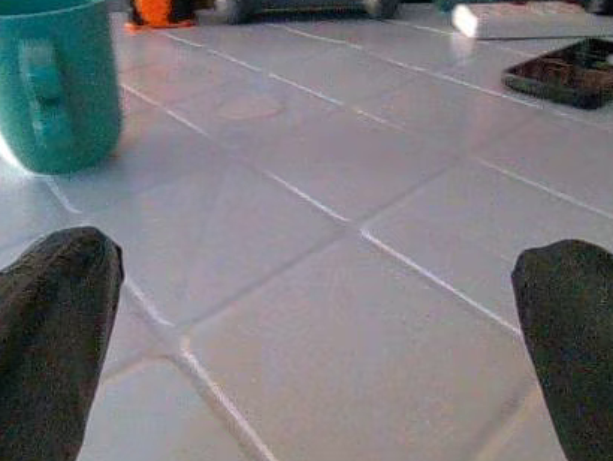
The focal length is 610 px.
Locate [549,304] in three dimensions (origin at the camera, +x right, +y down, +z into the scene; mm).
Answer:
(36, 11, 93)

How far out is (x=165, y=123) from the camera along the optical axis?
404mm

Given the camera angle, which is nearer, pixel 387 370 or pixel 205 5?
pixel 387 370

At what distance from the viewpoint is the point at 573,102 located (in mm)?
425

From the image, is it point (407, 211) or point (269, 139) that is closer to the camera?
point (407, 211)

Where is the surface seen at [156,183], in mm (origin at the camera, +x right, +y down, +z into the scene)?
(-84, -26, 329)

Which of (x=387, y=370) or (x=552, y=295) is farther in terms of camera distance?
(x=387, y=370)

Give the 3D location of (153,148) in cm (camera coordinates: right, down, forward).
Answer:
(-9.6, -5.1, 36.8)

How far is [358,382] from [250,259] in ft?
0.276

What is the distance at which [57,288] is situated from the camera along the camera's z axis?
7.5cm

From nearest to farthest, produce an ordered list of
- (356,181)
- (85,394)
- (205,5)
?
(85,394)
(356,181)
(205,5)

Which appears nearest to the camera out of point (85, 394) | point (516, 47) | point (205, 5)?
point (85, 394)

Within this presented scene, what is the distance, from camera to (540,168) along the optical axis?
345 millimetres

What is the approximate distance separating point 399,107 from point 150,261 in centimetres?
23.3

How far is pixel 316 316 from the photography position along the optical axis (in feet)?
0.772

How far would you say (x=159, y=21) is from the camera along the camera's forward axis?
2.079 feet

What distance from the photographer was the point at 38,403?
0.067 m

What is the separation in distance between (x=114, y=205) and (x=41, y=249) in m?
0.233

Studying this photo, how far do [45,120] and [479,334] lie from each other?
21.7 cm

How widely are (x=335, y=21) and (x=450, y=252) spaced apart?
1.415 ft

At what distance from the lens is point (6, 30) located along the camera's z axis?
277 mm

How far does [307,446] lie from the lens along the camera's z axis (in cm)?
18.4
